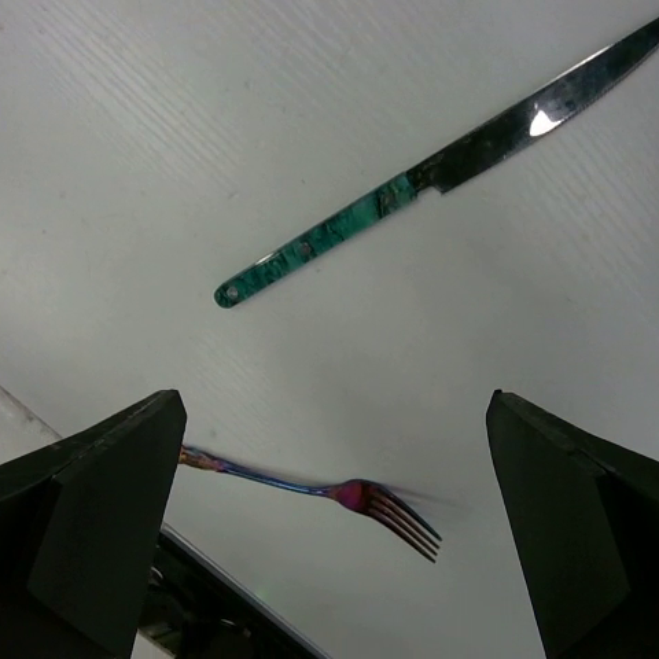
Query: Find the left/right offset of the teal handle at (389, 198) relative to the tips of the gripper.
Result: 0.024 m to the right
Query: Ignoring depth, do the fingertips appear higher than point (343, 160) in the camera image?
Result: no
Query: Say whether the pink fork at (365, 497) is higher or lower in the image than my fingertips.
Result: lower
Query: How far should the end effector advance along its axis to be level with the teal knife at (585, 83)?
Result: 0.124 m
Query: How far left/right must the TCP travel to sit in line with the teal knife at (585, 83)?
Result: 0.097 m to the right
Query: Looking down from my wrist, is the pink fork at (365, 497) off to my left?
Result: no
